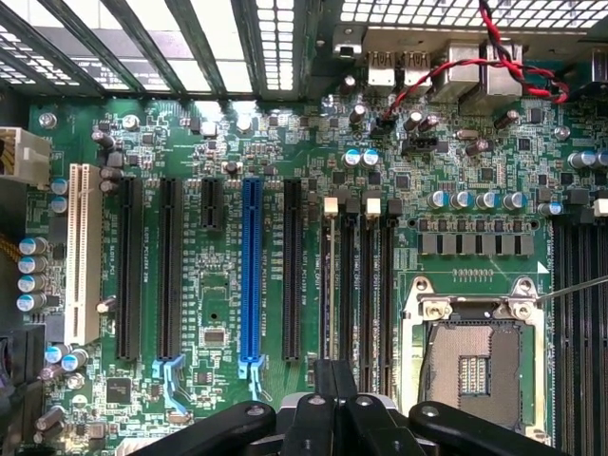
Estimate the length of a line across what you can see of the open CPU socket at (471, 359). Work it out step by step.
Actual span ≈ 7.8 cm
Edge pixels: (401, 359), (544, 359)
Apparent span = 544 - 401 = 143 px
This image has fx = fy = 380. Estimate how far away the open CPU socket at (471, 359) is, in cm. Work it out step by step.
Distance = focal length * actual span / apparent span = 380 * 7.8 / 143 = 20.7 cm
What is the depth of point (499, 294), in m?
0.197
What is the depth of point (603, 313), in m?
0.195
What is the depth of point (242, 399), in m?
0.190
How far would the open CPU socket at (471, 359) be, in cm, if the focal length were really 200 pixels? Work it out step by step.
Distance = focal length * actual span / apparent span = 200 * 7.8 / 143 = 10.9 cm
